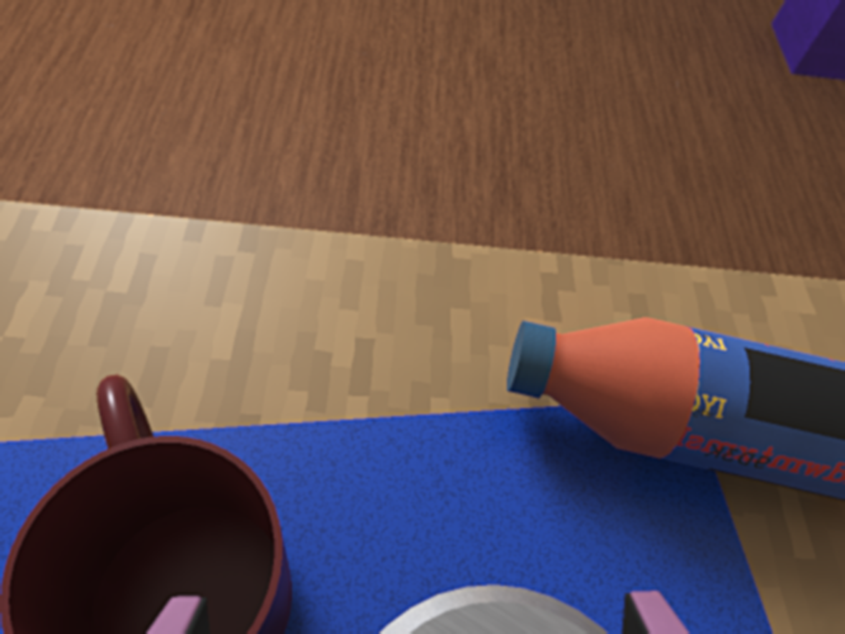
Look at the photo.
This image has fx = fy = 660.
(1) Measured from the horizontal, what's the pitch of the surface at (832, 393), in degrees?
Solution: 3
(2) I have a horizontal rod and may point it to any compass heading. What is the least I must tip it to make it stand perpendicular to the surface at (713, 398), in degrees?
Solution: 61
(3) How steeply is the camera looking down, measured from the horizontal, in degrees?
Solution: 57
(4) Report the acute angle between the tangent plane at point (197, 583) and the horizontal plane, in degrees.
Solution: 0
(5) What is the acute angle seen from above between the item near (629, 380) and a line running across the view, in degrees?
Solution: 12
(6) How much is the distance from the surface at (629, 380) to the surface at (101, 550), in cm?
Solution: 19.8
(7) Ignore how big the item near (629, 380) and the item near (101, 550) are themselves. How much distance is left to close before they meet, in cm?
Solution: 10.3
